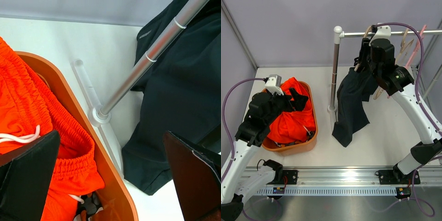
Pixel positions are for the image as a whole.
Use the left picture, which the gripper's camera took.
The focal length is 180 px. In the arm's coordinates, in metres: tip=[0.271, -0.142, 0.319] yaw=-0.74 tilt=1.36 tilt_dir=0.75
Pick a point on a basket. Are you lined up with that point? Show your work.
Basket: pixel (72, 101)
Going straight down, the gripper lands at: (78, 164)
Error right in the picture ≈ -0.019 m
Error up in the picture ≈ 0.107 m
Picture right, in the arm's axes = (cos(yaw), sin(yaw)) = (cos(-0.74), sin(-0.74)) = (0.738, -0.674)
Picture up, in the arm's axes = (-sin(yaw), cos(yaw)) = (0.674, 0.738)
Move = error right × picture right + error up × picture up = -0.019 × (0.738, -0.674) + 0.107 × (0.674, 0.738) = (0.058, 0.092) m
New position = tip + move = (0.271, -0.142) + (0.058, 0.092) = (0.329, -0.050) m
Distance to move = √(0.058² + 0.092²) = 0.109 m
Lined up (within 0.02 m)? 0.109 ≥ 0.02, so no
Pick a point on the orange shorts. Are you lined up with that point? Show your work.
Orange shorts: pixel (3, 92)
Going straight down, the gripper lands at: (78, 164)
Error right in the picture ≈ -0.128 m
Error up in the picture ≈ 0.108 m
Picture right, in the arm's axes = (cos(yaw), sin(yaw)) = (cos(-0.74), sin(-0.74)) = (0.738, -0.674)
Picture up, in the arm's axes = (-sin(yaw), cos(yaw)) = (0.674, 0.738)
Move = error right × picture right + error up × picture up = -0.128 × (0.738, -0.674) + 0.108 × (0.674, 0.738) = (-0.022, 0.166) m
New position = tip + move = (0.271, -0.142) + (-0.022, 0.166) = (0.249, 0.024) m
Distance to move = √((-0.022)² + 0.166²) = 0.167 m
Lined up (within 0.02 m)? 0.167 ≥ 0.02, so no
